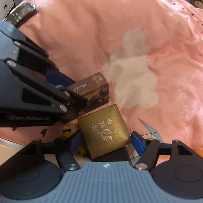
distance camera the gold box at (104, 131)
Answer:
13.5cm
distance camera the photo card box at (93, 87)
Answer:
15.1cm
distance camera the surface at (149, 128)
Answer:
18.0cm
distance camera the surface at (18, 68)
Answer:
6.7cm
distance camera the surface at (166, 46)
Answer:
20.9cm
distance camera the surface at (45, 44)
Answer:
12.7cm
